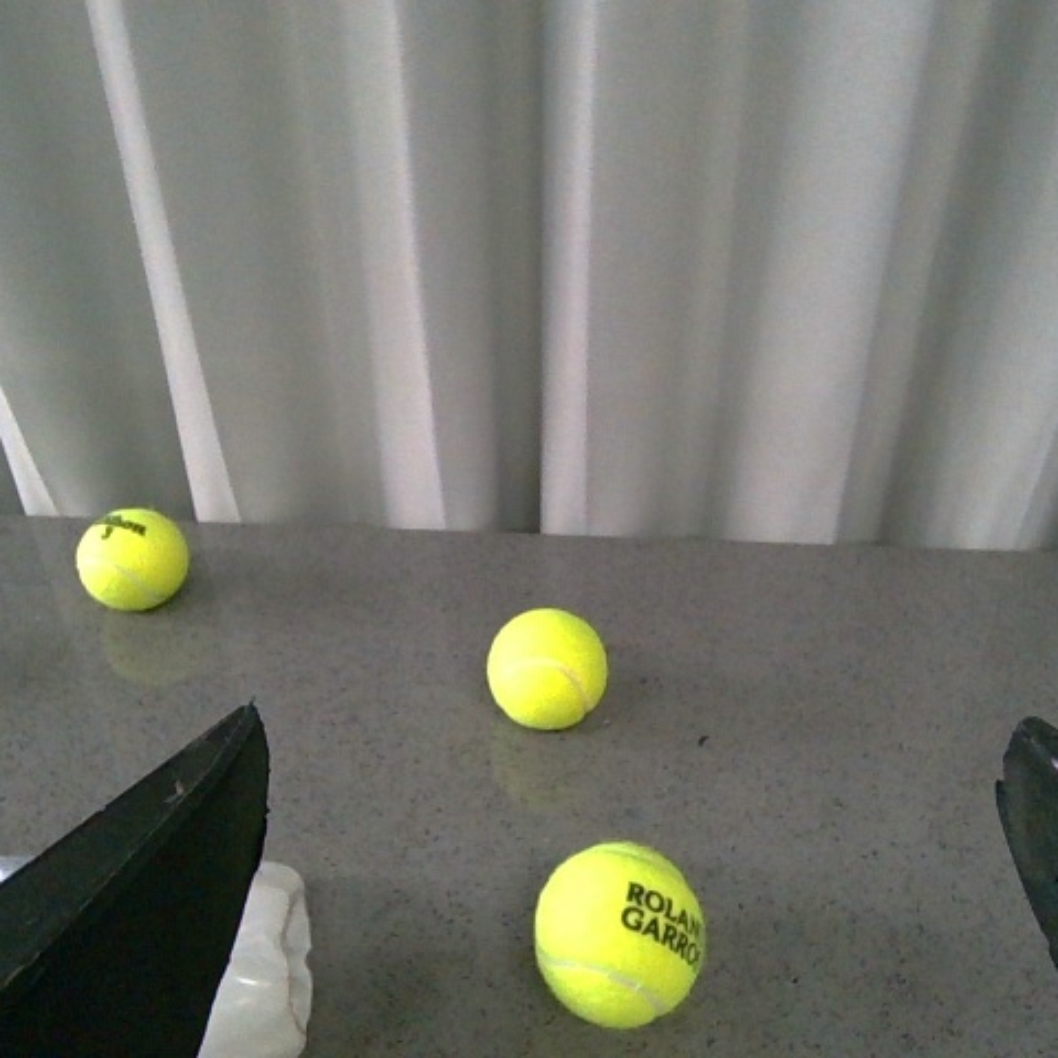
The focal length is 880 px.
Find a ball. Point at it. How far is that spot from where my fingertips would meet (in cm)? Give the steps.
Where the fingertips would meet: pixel (616, 737), depth ~ 10.0 cm
Ball: pixel (622, 942), depth ~ 32.9 cm
Forward = object depth - fingertip depth = 32.9 - 10.0 = 22.9 cm
Right of the fingertips ~ 2.0 cm
Down from the fingertips ~ 12.9 cm
Distance = sqrt(forward**2 + right**2 + down**2) = sqrt(22.9**2 + 2.0**2 + 12.9**2) = 26.4 cm
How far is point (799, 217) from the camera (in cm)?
58.0
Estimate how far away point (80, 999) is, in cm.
6.8
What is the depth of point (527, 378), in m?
0.672
